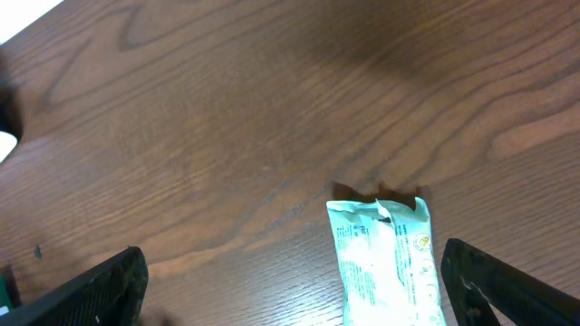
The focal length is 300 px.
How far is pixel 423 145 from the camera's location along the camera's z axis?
23.6cm

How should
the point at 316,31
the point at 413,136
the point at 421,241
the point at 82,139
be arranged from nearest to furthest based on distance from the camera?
the point at 421,241 → the point at 413,136 → the point at 316,31 → the point at 82,139

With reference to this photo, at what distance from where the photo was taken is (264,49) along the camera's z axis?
27.7cm

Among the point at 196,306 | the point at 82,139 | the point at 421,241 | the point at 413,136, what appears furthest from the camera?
the point at 82,139

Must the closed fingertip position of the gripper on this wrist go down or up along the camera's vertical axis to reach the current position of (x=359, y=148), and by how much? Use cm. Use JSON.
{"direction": "up", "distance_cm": 4.6}

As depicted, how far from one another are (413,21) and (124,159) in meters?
0.31

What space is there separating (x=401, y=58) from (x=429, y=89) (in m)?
0.03

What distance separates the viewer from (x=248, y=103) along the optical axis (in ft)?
0.92

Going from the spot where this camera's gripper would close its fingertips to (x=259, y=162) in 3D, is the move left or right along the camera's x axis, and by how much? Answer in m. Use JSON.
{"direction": "left", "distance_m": 0.026}

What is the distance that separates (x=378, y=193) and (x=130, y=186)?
0.827 ft

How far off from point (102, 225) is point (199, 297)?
13.8 cm

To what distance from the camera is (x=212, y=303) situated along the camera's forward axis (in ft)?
0.93

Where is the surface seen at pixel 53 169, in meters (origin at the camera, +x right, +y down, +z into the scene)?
(-0.275, 0.009, 0.343)

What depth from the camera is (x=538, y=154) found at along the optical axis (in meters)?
0.21

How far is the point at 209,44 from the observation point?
292 millimetres

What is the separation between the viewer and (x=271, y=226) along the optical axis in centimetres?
26.9

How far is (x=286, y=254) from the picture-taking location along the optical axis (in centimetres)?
26.4

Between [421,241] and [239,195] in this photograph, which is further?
[239,195]

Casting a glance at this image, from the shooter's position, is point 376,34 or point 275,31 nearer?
point 376,34

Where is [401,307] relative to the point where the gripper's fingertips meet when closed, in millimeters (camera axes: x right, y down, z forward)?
(85, 73, 120)

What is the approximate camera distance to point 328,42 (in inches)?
10.24

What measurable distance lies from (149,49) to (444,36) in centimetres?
28.5

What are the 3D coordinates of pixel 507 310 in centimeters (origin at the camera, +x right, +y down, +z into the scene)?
(4.8, 3.3, 6.4)

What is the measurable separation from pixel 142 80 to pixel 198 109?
0.08 m

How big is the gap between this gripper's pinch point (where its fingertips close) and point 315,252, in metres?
0.17

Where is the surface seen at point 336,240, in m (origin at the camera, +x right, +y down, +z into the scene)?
(0.039, 0.063, 0.234)
